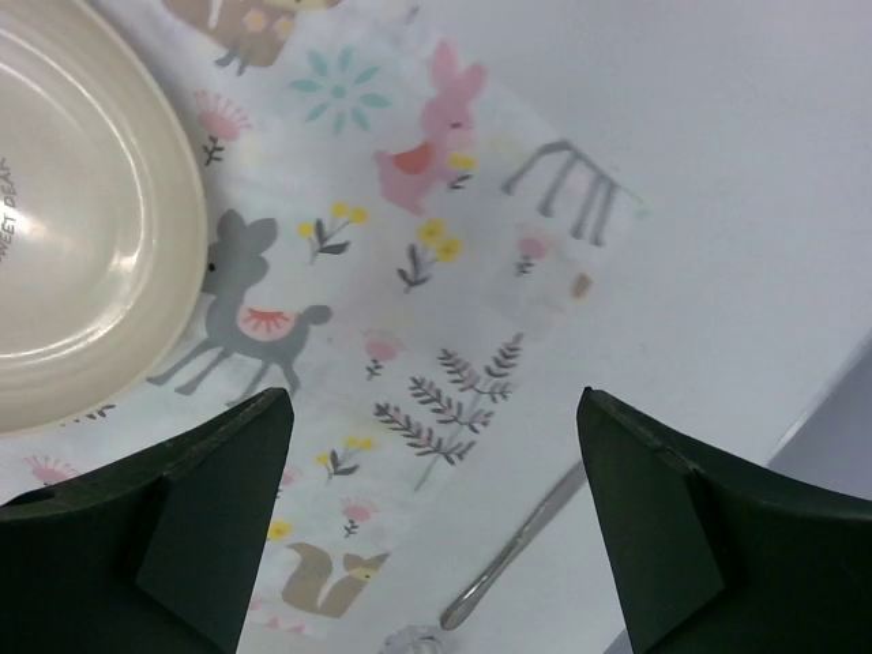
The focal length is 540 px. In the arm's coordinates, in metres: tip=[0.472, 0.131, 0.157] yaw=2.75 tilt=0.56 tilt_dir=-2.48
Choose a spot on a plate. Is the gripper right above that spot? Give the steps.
Plate: at (67, 232)
Spot straight below the gripper: (354, 270)
Error right in the picture ≈ -0.124 m
Error up in the picture ≈ 0.029 m
Picture right, in the arm's axes = (cos(yaw), sin(yaw)) = (cos(2.75), sin(2.75)) = (-0.924, 0.382)
Picture up, in the arm's axes = (-sin(yaw), cos(yaw)) = (-0.382, -0.924)
Move = error right · picture right + error up · picture up = -0.124 · (-0.924, 0.382) + 0.029 · (-0.382, -0.924) = (0.103, -0.074) m
Target = tip + move = (0.472, 0.131) + (0.103, -0.074) = (0.575, 0.057) m
Length of the move = √(0.103² + (-0.074)²) = 0.127 m
Lined up (within 0.02 m)? 0.127 ≥ 0.02, so no
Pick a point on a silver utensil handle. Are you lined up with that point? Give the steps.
Silver utensil handle: at (517, 547)
Spot straight below the gripper: (354, 270)
Error right in the picture ≈ 0.104 m
Error up in the picture ≈ -0.220 m
Picture right, in the arm's axes = (cos(yaw), sin(yaw)) = (cos(2.75), sin(2.75)) = (-0.924, 0.382)
Picture up, in the arm's axes = (-sin(yaw), cos(yaw)) = (-0.382, -0.924)
Move = error right · picture right + error up · picture up = 0.104 · (-0.924, 0.382) + (-0.220) · (-0.382, -0.924) = (-0.012, 0.243) m
Target = tip + move = (0.472, 0.131) + (-0.012, 0.243) = (0.460, 0.374) m
Length of the move = √((-0.012)² + 0.243²) = 0.243 m
Lined up (within 0.02 m)? 0.243 ≥ 0.02, so no
